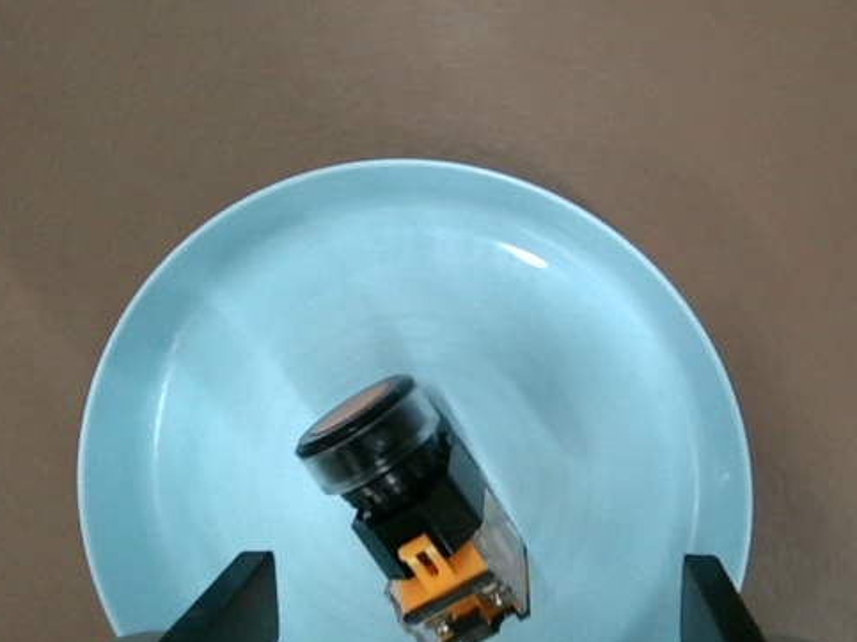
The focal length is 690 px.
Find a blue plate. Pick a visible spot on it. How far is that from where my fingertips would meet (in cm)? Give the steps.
Where the fingertips would meet: at (478, 592), depth ≈ 16.4 cm
Blue plate: at (463, 279), depth ≈ 19.6 cm
Forward = object depth - fingertip depth = 19.6 - 16.4 = 3.2 cm
Right of the fingertips ≈ -0.6 cm
Down from the fingertips ≈ -7.7 cm
Straight-line distance = √(forward² + right² + down²) = √(3.2² + (-0.6)² + (-7.7)²) = 8.4 cm
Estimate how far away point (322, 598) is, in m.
0.207
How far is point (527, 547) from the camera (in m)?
0.202
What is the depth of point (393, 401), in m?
0.169
